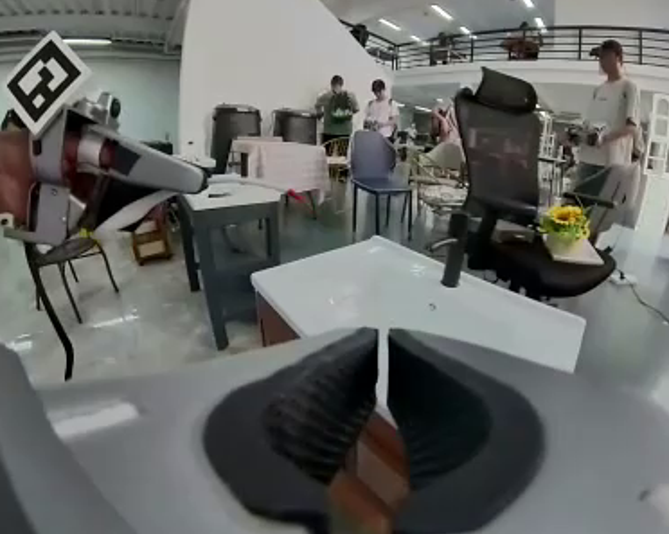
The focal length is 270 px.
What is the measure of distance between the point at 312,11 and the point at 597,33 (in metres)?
5.743

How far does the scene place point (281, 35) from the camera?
3047mm

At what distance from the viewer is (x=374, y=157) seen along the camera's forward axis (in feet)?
6.784

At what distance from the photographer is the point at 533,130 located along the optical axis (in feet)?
3.100

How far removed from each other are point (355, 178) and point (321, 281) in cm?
158.8

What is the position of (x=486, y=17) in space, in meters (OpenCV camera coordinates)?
(3.649, -6.083, 4.177)

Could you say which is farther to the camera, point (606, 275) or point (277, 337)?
point (606, 275)

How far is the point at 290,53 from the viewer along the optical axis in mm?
3259

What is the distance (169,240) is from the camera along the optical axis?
7.656 feet

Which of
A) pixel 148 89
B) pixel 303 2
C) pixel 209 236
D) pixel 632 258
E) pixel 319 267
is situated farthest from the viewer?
pixel 148 89

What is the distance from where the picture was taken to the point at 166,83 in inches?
164.04

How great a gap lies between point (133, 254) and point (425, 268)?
2430 millimetres

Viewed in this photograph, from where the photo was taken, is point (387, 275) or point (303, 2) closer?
point (387, 275)

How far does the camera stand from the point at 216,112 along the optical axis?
281.9 centimetres

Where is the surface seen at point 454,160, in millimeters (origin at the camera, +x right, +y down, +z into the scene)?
(1096, -951, 2196)

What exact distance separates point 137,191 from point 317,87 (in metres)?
4.528

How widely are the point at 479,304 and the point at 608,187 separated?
109.8 centimetres

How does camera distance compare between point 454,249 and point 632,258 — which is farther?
point 632,258

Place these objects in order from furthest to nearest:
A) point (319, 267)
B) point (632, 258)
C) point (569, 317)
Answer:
point (632, 258) > point (319, 267) > point (569, 317)

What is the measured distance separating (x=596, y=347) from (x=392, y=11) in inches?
322.00

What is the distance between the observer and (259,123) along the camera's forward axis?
10.186 feet

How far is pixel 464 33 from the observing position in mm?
4808

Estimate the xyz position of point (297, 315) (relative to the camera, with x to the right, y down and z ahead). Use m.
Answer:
(-0.069, 0.091, 0.526)
